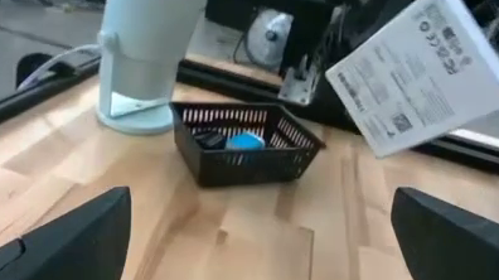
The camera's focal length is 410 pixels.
Where does the held packet near (431,67) sit, left or right, with respect to the gripper?
Right.
The held packet near (431,67) relative to the end effector axis, up/down, as seen from the wrist camera (centimeters)?
0.6 centimeters up.
How far in front of the tool tip does the held packet near (431,67) sit along the gripper's axis, ignoring sideways offset (centimeters)?
16.4 centimeters.
